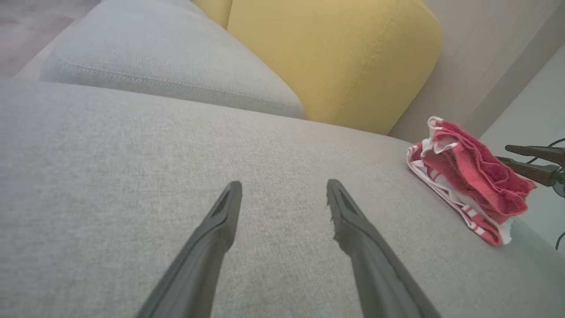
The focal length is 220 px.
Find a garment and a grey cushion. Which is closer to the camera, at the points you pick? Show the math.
Garment: pixel (468, 176), depth ~ 25.7 cm
Grey cushion: pixel (167, 66), depth ~ 41.2 cm
Compare the depths: 25.7 < 41.2
Closer to the camera: garment
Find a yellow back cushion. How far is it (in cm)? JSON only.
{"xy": [331, 58], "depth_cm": 58.9}
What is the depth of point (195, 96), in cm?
43.1
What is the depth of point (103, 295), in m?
0.089
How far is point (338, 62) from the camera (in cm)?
56.9
